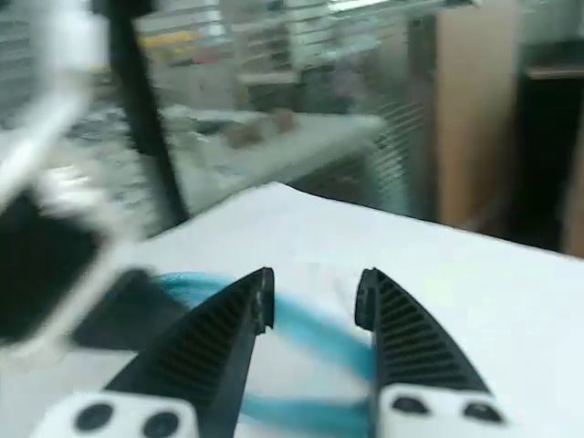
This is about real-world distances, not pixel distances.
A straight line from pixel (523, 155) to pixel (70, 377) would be 179 cm long.
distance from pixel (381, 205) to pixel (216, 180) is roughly 56 cm
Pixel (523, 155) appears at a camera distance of 172 cm.
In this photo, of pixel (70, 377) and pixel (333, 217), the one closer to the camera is pixel (70, 377).
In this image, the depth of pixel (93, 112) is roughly 63 cm.
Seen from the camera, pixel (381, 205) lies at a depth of 118 cm.
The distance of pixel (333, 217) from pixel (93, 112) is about 40 cm.
